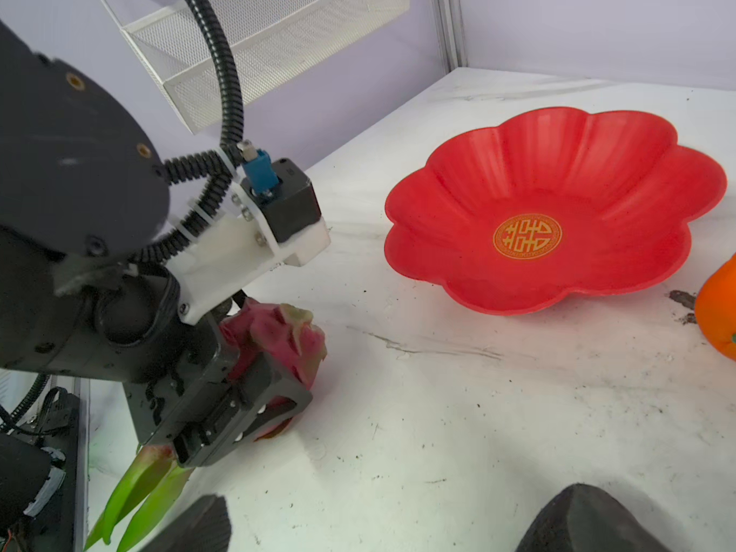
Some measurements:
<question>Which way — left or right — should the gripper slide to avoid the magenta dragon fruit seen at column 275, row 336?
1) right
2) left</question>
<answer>1) right</answer>
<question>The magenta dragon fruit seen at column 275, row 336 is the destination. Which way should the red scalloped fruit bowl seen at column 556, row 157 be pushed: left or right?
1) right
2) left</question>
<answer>2) left</answer>
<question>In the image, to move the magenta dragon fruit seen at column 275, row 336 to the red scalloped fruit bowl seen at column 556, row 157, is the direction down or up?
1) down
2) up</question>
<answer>2) up</answer>
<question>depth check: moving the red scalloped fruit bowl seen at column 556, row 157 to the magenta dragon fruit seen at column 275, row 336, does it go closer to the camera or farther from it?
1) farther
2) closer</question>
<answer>2) closer</answer>
